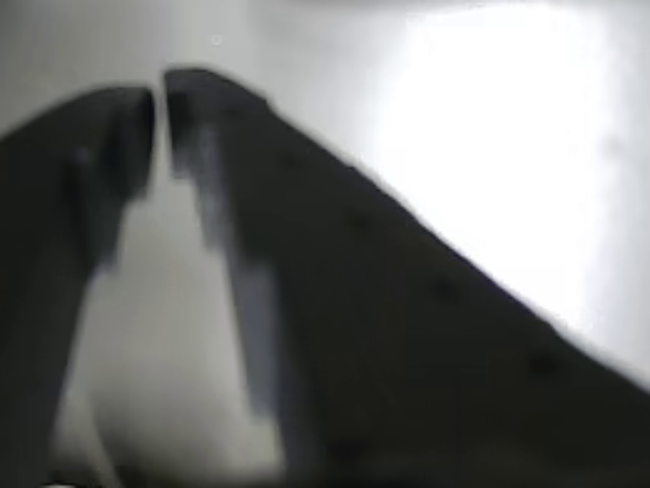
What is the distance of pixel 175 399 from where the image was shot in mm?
210

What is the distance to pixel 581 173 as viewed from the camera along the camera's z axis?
0.135 meters

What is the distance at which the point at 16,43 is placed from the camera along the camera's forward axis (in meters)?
0.168

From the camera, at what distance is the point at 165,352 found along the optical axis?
0.662 ft

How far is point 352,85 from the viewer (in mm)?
142

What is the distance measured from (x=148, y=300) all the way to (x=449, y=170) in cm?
7.2

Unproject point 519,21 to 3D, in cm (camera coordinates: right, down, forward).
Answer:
(2.3, -2.6, 12.5)

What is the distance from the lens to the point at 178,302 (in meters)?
0.190

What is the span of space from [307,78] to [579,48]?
0.129 ft

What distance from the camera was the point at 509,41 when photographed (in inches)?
5.01

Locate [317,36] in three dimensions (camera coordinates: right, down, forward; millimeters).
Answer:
(-1, -27, 140)

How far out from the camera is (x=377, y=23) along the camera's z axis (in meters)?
0.135

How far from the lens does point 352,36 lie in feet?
0.450

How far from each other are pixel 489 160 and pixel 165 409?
102 millimetres

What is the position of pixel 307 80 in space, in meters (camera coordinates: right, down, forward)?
(-0.002, -0.022, 0.145)
